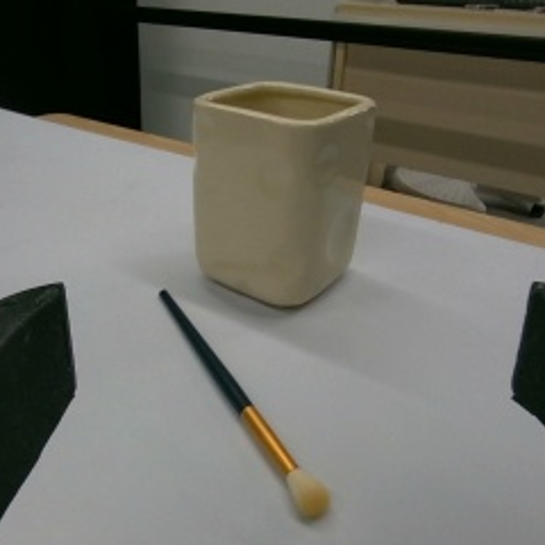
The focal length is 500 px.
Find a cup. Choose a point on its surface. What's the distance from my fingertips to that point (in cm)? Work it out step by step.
Where the fingertips would meet: pixel (290, 300), depth ≈ 11.2 cm
Cup: pixel (280, 132), depth ≈ 22.5 cm
Forward = object depth - fingertip depth = 22.5 - 11.2 = 11.3 cm
Right of the fingertips ≈ 0.5 cm
Down from the fingertips ≈ -7.0 cm
Total distance = √(forward² + right² + down²) = √(11.3² + 0.5² + (-7.0)²) = 13.3 cm
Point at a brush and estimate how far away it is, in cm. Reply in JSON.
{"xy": [307, 491], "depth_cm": 17.1}
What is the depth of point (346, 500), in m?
0.18
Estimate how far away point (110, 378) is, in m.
0.23
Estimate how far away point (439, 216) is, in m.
0.45
